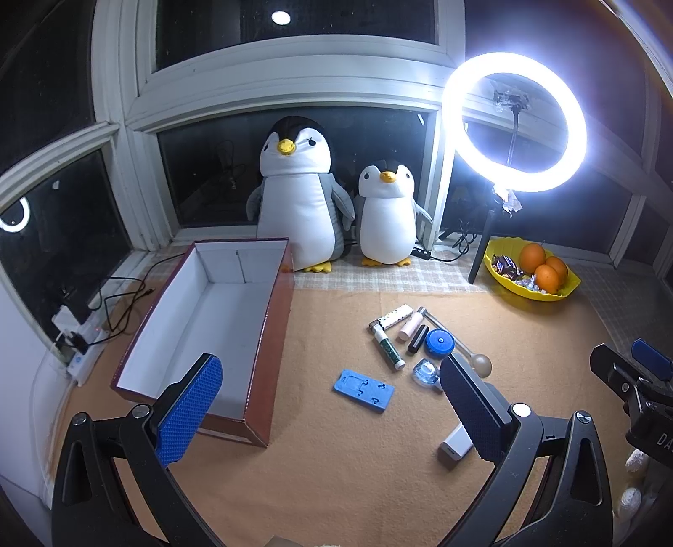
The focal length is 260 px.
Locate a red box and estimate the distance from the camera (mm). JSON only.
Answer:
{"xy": [269, 333], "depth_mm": 302}

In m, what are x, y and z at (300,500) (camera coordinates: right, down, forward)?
(-0.034, 0.246, 0.207)

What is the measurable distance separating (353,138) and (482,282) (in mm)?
408

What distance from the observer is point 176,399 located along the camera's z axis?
2.74 inches

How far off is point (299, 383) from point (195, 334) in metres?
0.201

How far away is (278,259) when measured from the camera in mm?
452

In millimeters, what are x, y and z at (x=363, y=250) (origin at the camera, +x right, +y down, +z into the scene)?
(66, -59, 518)

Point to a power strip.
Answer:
[80, 364]

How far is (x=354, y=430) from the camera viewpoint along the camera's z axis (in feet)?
0.915

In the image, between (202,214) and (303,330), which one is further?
(202,214)

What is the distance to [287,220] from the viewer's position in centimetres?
44.7

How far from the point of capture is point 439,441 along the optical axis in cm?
25.7

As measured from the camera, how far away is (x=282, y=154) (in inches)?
15.39

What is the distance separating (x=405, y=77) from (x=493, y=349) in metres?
0.490

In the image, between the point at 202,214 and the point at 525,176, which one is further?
the point at 202,214

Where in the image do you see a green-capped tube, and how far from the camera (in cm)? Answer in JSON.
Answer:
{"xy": [389, 349], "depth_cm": 35.8}

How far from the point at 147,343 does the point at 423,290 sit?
0.477 metres

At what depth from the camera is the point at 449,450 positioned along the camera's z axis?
23.7 cm

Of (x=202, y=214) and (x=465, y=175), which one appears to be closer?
(x=465, y=175)

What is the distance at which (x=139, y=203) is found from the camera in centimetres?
50.1

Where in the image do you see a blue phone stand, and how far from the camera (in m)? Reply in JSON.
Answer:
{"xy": [364, 390], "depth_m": 0.316}
